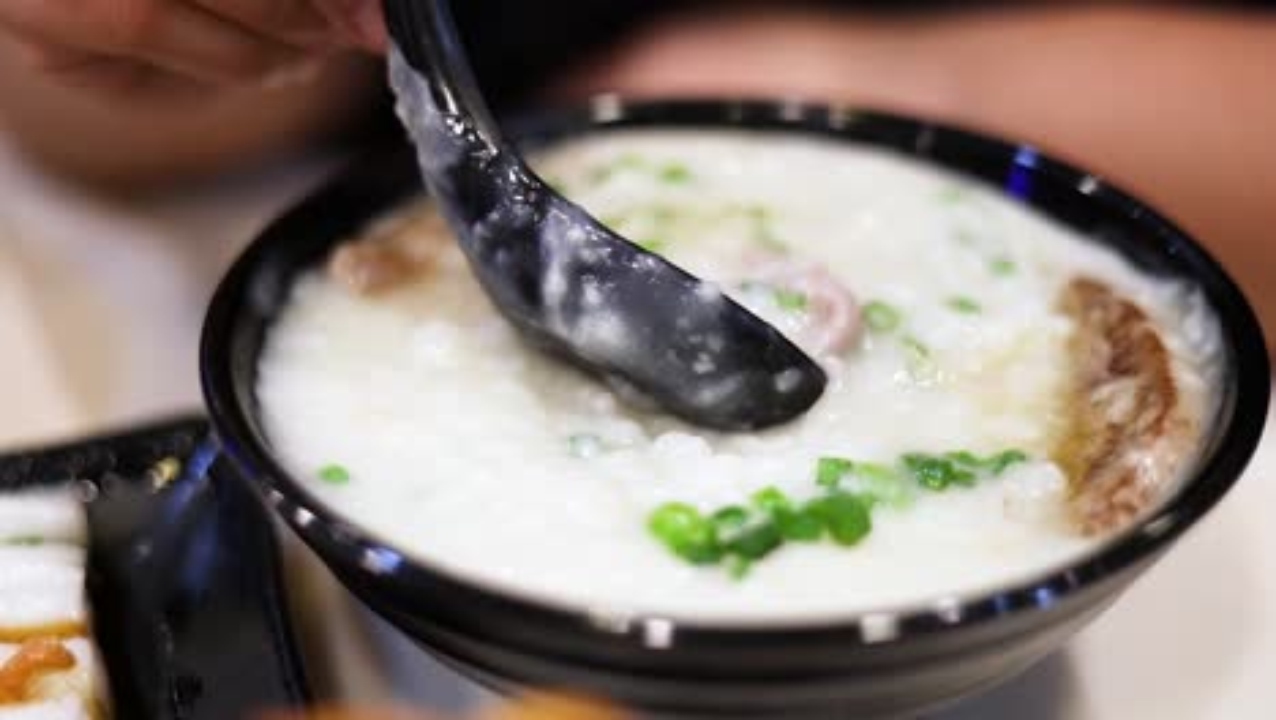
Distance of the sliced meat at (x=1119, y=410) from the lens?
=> Maybe 13.2 inches.
